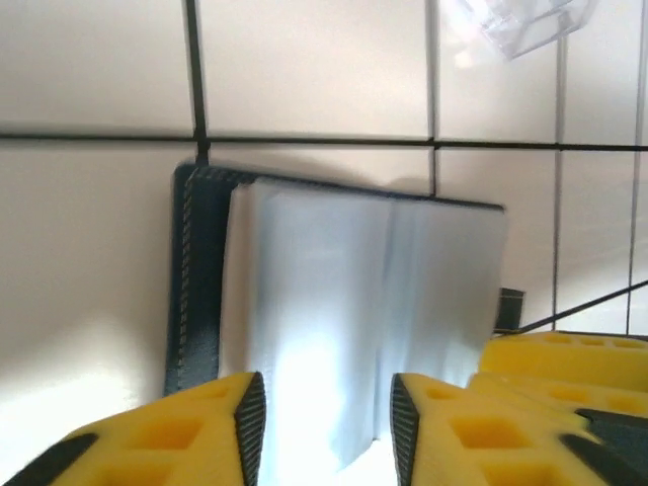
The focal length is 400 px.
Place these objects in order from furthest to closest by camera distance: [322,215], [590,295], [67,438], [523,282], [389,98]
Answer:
[590,295] > [523,282] > [389,98] > [322,215] > [67,438]

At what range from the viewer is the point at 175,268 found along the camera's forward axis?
116 mm

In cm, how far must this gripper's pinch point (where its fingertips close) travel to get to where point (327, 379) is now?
4.5

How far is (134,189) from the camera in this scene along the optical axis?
0.11 metres

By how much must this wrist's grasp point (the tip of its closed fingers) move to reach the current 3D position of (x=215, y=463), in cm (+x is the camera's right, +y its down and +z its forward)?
(-1.8, -0.1, -3.3)

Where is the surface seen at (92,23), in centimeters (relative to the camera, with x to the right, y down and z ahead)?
(-6.0, -5.8, 10.4)

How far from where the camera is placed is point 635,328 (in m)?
0.30

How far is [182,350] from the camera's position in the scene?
118 mm

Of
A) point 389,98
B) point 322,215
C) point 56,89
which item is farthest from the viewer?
point 389,98

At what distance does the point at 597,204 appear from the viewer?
0.25 meters

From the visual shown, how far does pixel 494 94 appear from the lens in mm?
190

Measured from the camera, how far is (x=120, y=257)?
4.44 inches

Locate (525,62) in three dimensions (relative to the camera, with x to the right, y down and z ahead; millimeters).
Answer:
(103, -93, 201)

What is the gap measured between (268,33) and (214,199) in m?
0.06

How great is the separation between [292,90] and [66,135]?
6.9cm

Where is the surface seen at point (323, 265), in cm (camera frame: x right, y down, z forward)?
(0.0, 0.7, 13.3)

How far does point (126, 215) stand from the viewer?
0.369 ft

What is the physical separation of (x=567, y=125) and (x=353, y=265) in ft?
0.56

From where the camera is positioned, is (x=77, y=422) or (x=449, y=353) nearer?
(x=77, y=422)

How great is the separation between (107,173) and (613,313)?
32.0cm

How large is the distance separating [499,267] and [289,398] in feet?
0.41

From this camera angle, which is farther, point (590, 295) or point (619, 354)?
point (590, 295)

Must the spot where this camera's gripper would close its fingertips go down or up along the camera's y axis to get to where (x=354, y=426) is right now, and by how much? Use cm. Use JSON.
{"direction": "down", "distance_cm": 3.3}

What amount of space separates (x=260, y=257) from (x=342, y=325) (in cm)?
4.0

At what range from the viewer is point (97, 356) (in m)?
0.11

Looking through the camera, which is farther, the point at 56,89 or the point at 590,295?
the point at 590,295

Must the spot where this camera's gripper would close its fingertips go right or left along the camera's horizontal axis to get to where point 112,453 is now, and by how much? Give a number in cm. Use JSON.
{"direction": "left", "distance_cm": 3.3}
